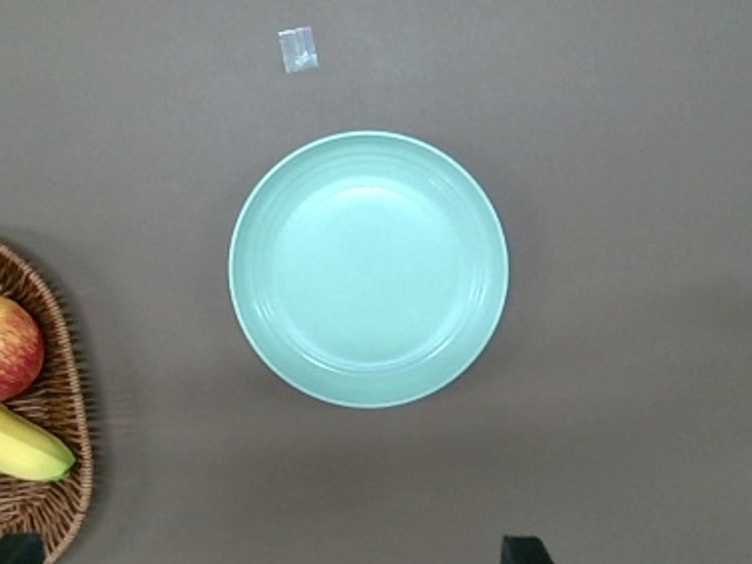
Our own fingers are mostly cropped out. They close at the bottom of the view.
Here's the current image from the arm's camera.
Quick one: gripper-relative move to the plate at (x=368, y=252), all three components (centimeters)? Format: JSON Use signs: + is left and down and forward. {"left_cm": -4.2, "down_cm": -3.2, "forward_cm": 40.7}
